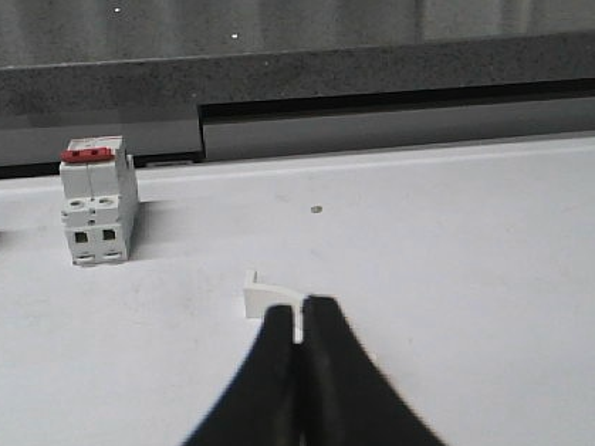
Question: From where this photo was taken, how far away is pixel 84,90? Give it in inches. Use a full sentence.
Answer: Pixel 84,90 has a depth from the camera of 20.9 inches.

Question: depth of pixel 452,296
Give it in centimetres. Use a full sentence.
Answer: From the lens, pixel 452,296 is about 42.2 centimetres away.

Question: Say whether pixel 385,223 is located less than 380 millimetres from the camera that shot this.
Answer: no

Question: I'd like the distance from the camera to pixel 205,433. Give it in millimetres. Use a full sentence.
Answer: The distance between the lens and pixel 205,433 is 78 millimetres.

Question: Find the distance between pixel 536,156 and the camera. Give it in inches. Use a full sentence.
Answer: Pixel 536,156 is at a depth of 22.5 inches.

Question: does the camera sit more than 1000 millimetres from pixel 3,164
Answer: no

